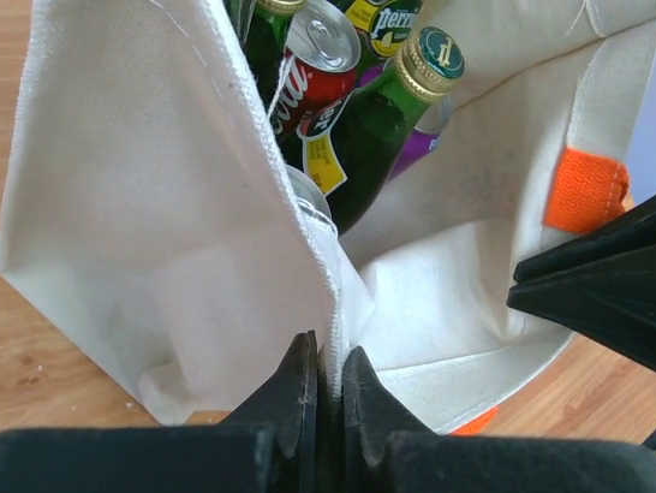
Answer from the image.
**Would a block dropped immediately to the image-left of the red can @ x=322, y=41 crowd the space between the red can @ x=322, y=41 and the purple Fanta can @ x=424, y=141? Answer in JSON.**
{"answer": "no"}

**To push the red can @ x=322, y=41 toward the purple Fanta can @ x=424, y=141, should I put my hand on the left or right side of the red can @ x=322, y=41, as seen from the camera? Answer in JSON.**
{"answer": "left"}

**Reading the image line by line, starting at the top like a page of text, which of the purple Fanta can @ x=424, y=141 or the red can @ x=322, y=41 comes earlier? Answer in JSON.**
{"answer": "the red can"}

